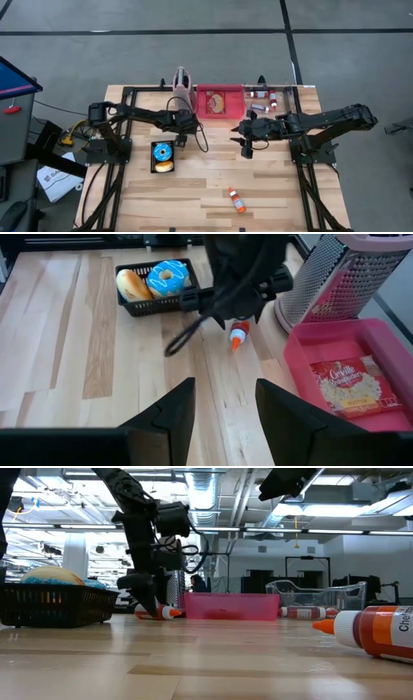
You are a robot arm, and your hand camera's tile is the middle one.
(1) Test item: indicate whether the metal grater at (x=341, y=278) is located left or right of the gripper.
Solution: right
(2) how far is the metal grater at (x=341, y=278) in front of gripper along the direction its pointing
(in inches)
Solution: 9.2in
